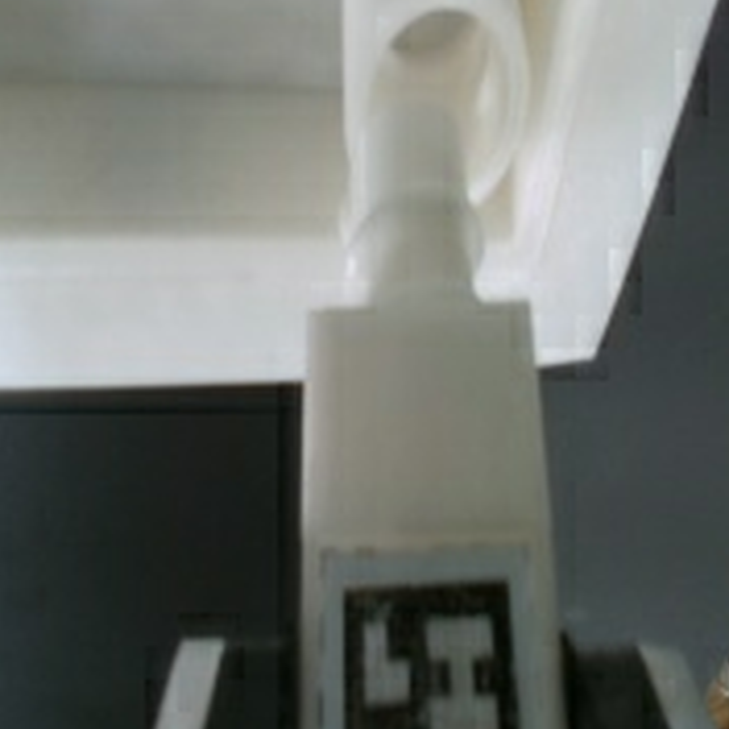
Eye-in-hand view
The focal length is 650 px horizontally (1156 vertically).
[request] distance camera the surface at (623, 246)
I need it in inches.
[reply] roughly 5.4in
[request] Kindly provide the distance between the surface at (693, 329) and the surface at (623, 246). I need it in inches.
[reply] roughly 3.1in
[request] Find how much deeper the surface at (565, 586) is than the surface at (557, 287) in this image. I need it in inches.
[reply] roughly 5.2in
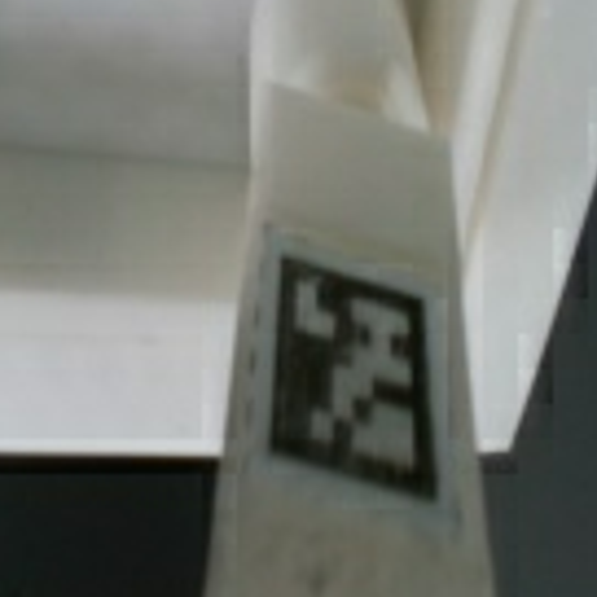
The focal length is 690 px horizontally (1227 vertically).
[request] distance camera the surface at (98, 15)
I need it in inches.
[reply] roughly 5.3in
[request] Kindly provide the distance between the surface at (559, 94) and the surface at (208, 362). I need it in inches.
[reply] roughly 2.8in
[request] Find how much deeper the surface at (204, 190) is than the surface at (375, 41) in this image. I need it in inches.
[reply] roughly 1.1in
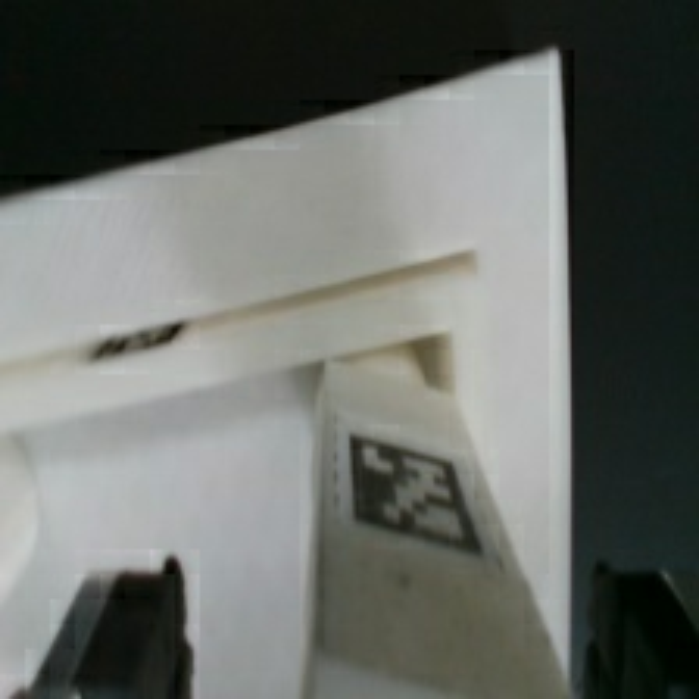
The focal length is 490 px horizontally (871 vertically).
[request] distance camera the surface at (494, 166)
I need it in inches.
[reply] roughly 4.1in
[request] Kindly provide the distance between the surface at (482, 160) and the surface at (494, 166). I need it in inches.
[reply] roughly 0.1in
[request] Find how much deeper the surface at (482, 160) is than the surface at (360, 488) in this image. I need it in inches.
[reply] roughly 0.9in
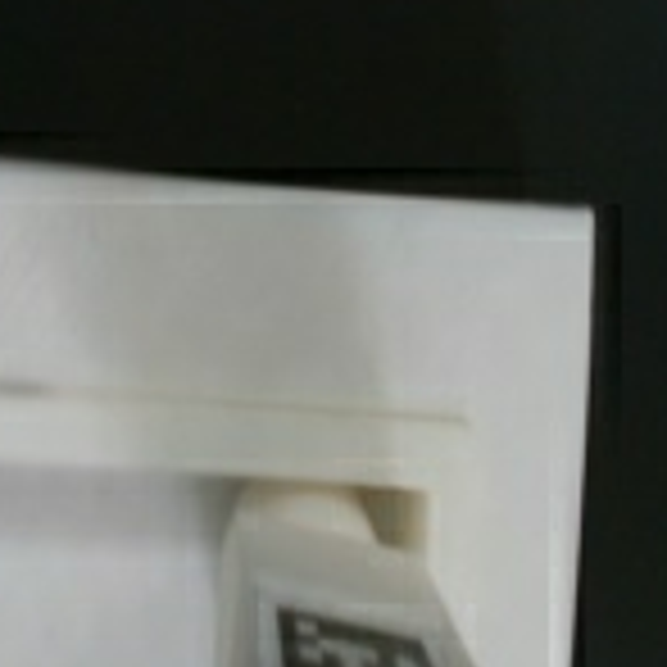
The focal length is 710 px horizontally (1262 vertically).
[request] distance camera the surface at (324, 165)
I need it in inches.
[reply] roughly 5.6in
[request] Kindly provide the distance between the surface at (15, 583) and the surface at (102, 220). I need it in inches.
[reply] roughly 2.1in
[request] Find how much deeper the surface at (15, 583) is than the surface at (102, 220) in this image. I need it in inches.
[reply] roughly 1.1in
